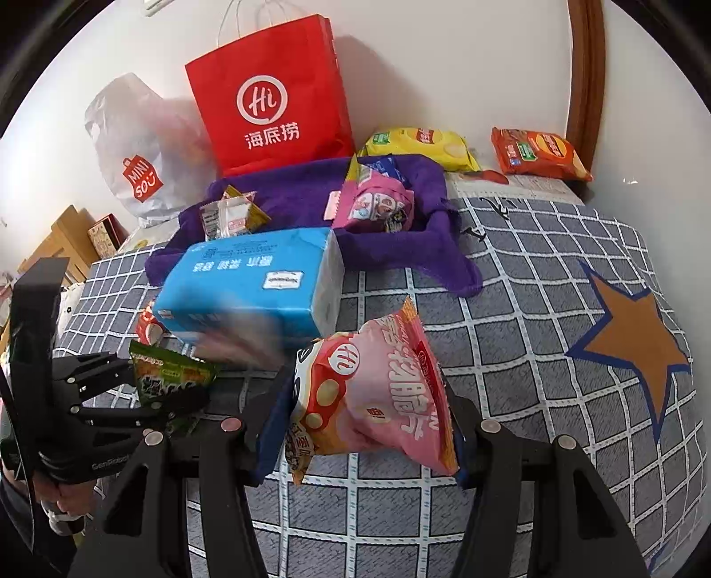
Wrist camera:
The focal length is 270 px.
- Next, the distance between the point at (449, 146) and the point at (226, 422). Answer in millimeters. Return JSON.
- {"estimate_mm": 454}
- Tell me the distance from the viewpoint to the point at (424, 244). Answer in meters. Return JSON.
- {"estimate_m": 0.222}
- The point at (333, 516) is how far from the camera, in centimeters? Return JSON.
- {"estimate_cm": 12.6}
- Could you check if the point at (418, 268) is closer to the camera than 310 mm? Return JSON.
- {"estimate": true}
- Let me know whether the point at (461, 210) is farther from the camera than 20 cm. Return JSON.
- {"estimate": true}
